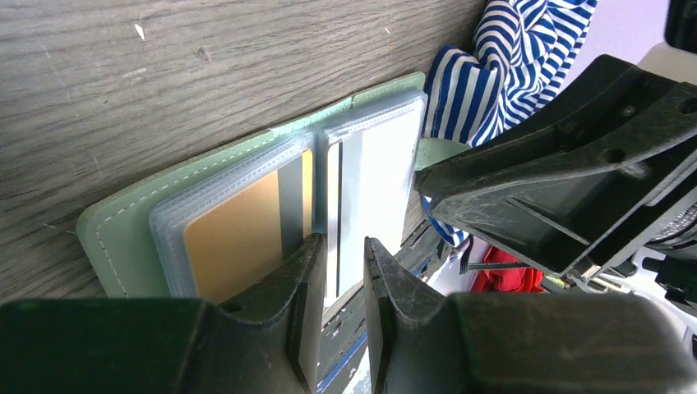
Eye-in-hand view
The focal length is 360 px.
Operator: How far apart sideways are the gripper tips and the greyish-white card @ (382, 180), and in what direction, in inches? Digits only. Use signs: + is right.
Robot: 0.7
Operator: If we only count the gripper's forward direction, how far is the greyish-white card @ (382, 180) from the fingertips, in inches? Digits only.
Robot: 1.3
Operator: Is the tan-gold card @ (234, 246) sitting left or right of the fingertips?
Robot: left
